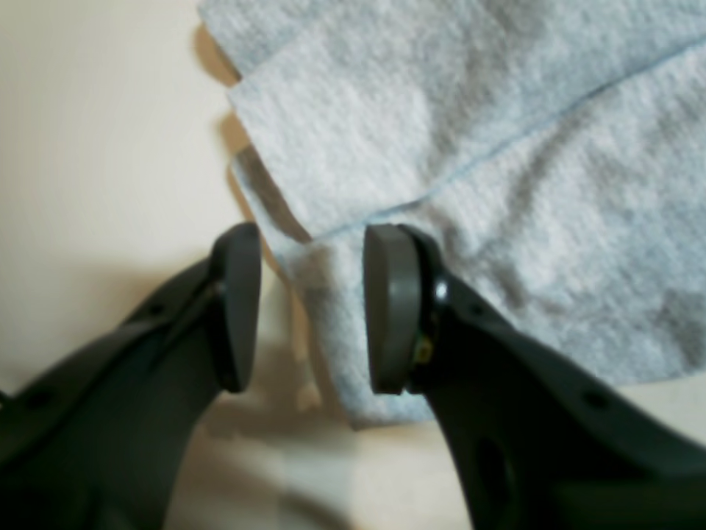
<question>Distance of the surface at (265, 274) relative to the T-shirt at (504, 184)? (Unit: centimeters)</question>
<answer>~10.9 cm</answer>
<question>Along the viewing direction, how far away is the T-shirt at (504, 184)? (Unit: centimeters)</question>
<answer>Estimated at 14.4 cm.</answer>
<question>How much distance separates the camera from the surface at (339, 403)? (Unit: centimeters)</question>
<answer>Approximately 19.6 cm.</answer>
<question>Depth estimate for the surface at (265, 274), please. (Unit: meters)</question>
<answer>I'd say 0.188 m.</answer>
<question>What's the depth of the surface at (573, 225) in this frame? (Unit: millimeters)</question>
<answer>141 mm.</answer>
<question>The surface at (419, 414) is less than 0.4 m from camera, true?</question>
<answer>Yes</answer>
